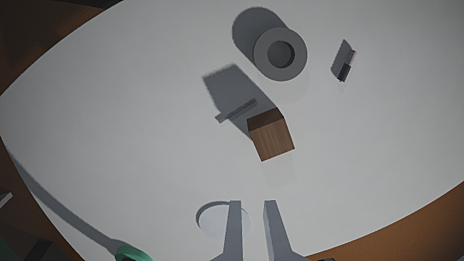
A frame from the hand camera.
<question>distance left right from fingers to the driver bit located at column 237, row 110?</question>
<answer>0.7 cm left</answer>
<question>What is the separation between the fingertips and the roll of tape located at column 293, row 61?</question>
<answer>18.0 cm</answer>
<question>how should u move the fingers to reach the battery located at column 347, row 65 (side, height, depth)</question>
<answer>13.2 cm right, 7.1 cm up, 16.5 cm forward</answer>
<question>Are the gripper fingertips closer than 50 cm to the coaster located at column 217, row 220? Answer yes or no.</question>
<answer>yes</answer>
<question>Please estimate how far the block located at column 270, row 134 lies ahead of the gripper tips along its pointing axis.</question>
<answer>13.4 cm</answer>
